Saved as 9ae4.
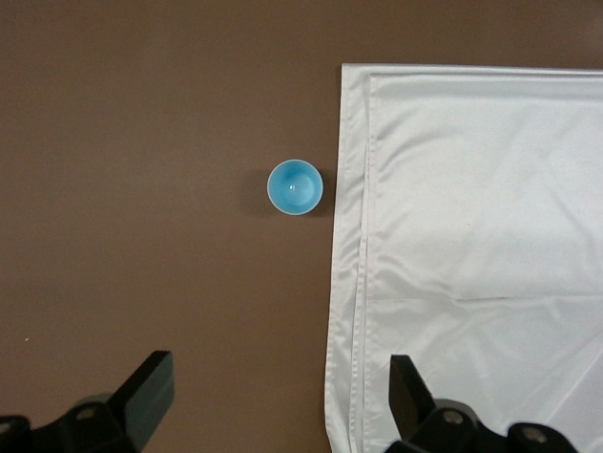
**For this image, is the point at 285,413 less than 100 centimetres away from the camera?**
Yep.

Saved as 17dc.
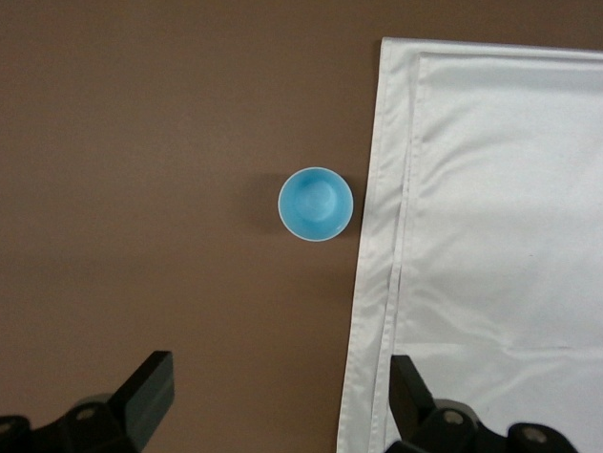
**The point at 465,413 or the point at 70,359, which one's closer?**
The point at 465,413.

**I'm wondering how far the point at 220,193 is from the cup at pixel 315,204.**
11.9 centimetres.

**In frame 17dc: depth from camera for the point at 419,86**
43.7 centimetres.

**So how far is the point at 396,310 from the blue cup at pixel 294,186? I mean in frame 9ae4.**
25.8 centimetres.

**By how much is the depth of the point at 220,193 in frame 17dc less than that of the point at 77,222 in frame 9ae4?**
14.6 centimetres.

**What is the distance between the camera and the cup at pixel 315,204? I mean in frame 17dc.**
45.9 centimetres.

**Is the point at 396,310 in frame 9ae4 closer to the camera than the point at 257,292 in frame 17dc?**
Nope.

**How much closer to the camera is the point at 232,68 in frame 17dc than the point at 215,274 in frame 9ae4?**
16.1 centimetres.

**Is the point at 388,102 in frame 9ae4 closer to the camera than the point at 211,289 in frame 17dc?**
Nope.

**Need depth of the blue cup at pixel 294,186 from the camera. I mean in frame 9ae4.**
59.2 centimetres.

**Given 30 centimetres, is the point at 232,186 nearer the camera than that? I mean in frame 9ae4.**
Nope.

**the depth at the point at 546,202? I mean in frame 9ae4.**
57.9 centimetres.

